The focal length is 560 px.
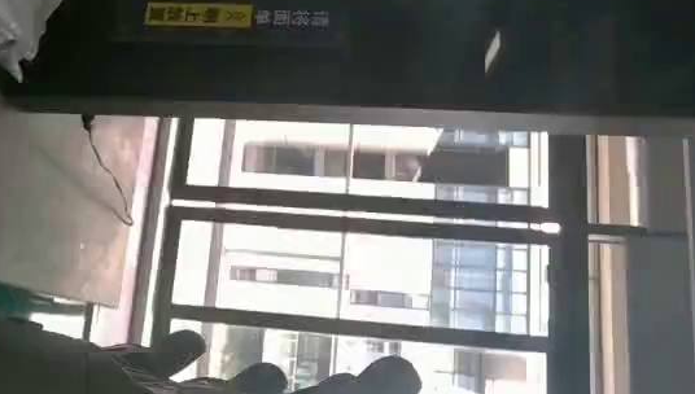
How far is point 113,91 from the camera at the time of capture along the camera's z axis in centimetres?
47.0

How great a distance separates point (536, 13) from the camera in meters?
0.492

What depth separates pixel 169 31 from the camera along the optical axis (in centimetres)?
48.1

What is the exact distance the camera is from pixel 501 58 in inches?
18.97

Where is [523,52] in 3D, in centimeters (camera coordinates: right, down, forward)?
(13.9, -11.6, 48.3)

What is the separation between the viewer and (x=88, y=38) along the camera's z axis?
0.478 metres

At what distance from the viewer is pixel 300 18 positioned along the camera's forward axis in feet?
1.600

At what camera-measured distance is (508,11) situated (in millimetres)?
492

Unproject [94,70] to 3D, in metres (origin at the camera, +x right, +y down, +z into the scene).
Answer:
(-0.222, -0.112, 0.472)

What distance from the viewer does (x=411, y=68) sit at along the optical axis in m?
0.478

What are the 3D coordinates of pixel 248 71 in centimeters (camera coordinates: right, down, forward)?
(-8.5, -10.6, 47.5)

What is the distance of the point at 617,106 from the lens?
47.5cm
